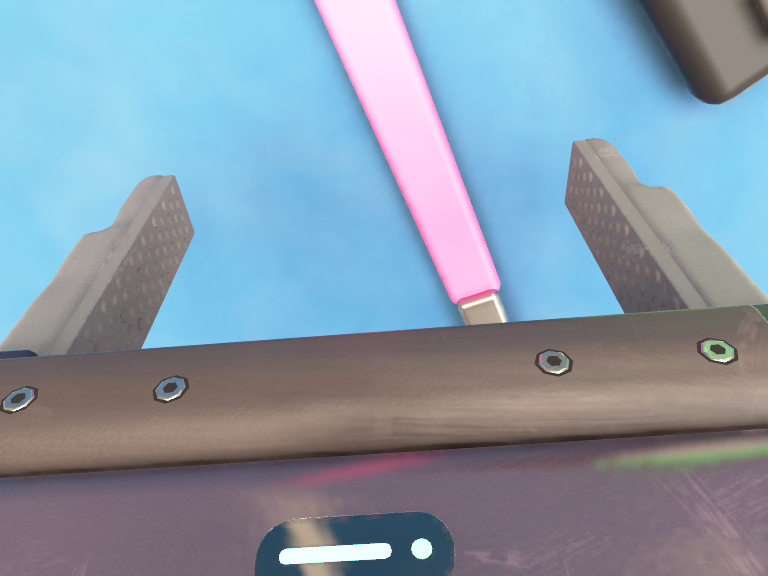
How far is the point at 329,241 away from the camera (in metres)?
0.222

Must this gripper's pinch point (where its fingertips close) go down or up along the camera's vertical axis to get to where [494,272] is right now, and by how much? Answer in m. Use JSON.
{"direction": "down", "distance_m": 0.023}

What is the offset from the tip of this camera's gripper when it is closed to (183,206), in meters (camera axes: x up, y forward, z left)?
(-0.005, 0.000, 0.056)

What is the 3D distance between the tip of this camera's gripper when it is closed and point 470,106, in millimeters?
53

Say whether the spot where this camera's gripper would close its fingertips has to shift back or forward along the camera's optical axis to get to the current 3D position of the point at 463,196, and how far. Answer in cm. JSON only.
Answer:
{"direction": "forward", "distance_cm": 4.1}

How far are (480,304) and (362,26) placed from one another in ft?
0.377

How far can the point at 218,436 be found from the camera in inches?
2.64

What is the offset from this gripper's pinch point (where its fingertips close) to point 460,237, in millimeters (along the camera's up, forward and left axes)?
(-10, 51, -32)

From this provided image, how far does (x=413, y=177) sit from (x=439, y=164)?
0.033 ft

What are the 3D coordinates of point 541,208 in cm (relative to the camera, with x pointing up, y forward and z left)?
(3.1, 21.4, -6.1)

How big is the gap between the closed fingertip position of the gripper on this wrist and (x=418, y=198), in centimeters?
4.3

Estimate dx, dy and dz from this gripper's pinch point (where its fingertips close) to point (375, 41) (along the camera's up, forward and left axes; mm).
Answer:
(45, 6, 0)

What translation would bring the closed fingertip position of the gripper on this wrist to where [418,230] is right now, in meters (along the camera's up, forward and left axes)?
(-0.006, 0.058, -0.016)

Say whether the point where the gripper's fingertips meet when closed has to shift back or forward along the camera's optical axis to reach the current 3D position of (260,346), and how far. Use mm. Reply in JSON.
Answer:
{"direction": "back", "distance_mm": 82}

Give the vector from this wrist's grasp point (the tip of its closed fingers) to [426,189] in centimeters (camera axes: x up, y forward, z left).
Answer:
(0.6, 3.8, -1.8)

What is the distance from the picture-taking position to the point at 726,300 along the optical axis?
3.78 inches

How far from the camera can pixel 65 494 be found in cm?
6.2

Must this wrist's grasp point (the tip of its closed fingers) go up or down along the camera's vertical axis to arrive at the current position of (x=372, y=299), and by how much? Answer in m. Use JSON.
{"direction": "down", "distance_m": 0.034}

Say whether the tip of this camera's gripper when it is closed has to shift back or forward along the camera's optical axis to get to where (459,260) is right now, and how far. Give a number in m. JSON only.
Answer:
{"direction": "forward", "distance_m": 0.057}
